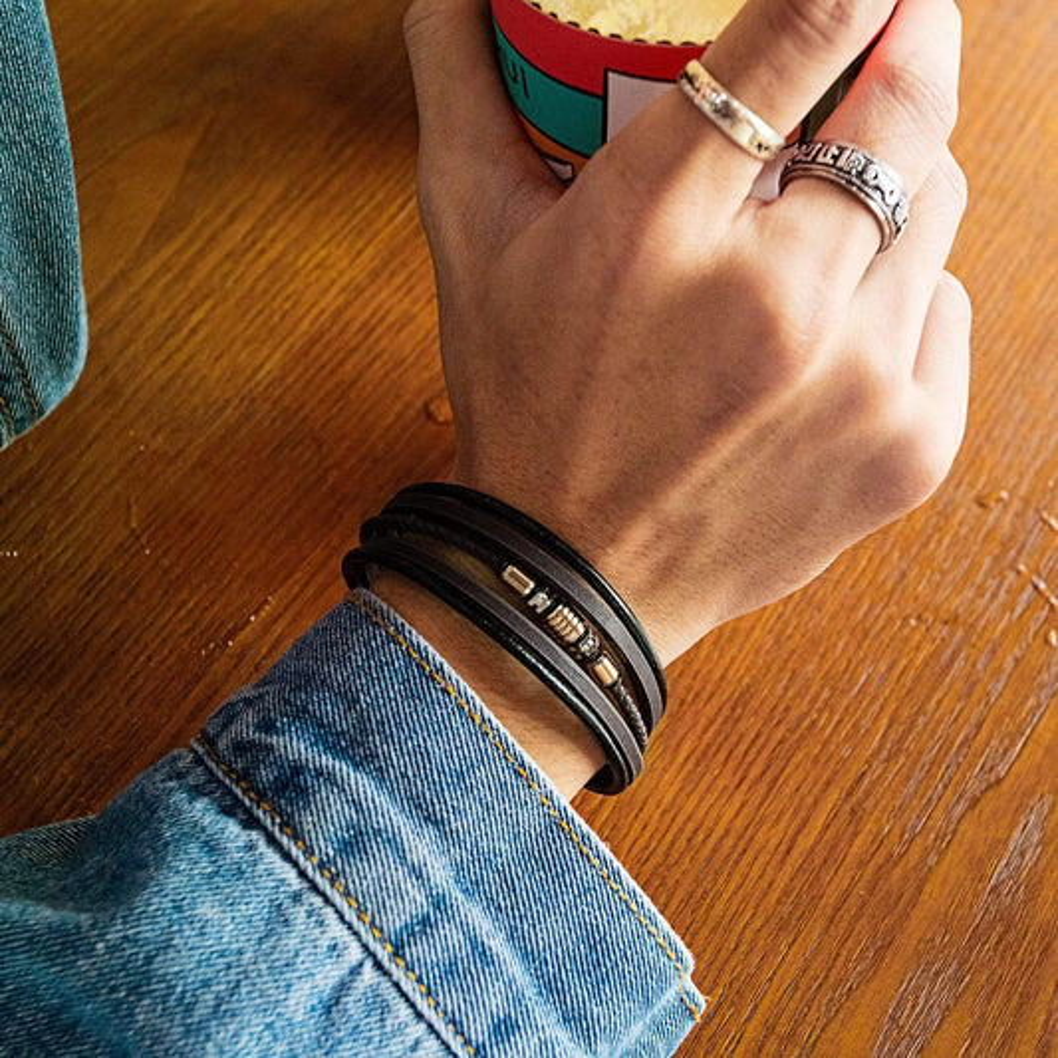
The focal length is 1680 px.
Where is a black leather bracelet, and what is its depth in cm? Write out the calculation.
Location: (517, 646)
Opposite edges: (378, 538), (640, 757)
Span in the image = √((640 - 378)² + (757 - 538)²) = 341 px
Physical span ≈ 6.3 cm
Depth = focal length × physical span / span in the image = 1680 × 6.3 / 341 = 31.0 cm
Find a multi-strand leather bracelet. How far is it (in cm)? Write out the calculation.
Location: (529, 610)
Opposite edges: (397, 495), (656, 721)
Span in the image = √((656 - 397)² + (721 - 495)²) = 344 px
Physical span ≈ 6.4 cm
Depth = focal length × physical span / span in the image = 1680 × 6.4 / 344 = 31.3 cm
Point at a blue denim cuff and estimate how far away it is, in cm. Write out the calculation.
Location: (451, 850)
Opposite edges: (272, 671), (654, 1053)
Span in the image = √((654 - 272)² + (1053 - 671)²) = 540 px
Physical span ≈ 9.6 cm
Depth = focal length × physical span / span in the image = 1680 × 9.6 / 540 = 29.9 cm
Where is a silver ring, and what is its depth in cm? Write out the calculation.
Location: (854, 179)
Opposite edges: (796, 145), (908, 213)
Span in the image = √((908 - 796)² + (213 - 145)²) = 131 px
Physical span ≈ 2.4 cm
Depth = focal length × physical span / span in the image = 1680 × 2.4 / 131 = 30.8 cm
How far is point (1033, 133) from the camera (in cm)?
41.3
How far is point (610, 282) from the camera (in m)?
0.309
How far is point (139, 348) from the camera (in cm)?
39.5
